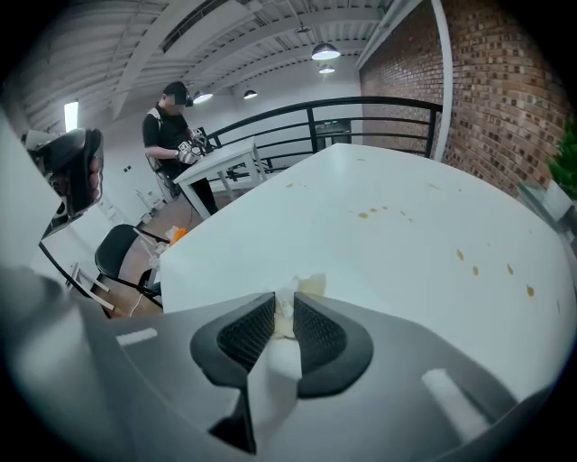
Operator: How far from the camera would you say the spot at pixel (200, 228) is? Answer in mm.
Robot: 232 millimeters
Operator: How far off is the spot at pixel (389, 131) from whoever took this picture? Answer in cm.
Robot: 228.4 centimeters
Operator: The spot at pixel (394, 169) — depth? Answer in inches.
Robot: 9.0 inches
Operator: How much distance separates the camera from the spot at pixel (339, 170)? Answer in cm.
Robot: 26.6 centimeters
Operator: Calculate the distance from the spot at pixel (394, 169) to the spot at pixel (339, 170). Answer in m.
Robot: 0.122 meters
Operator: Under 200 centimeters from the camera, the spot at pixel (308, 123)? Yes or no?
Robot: yes
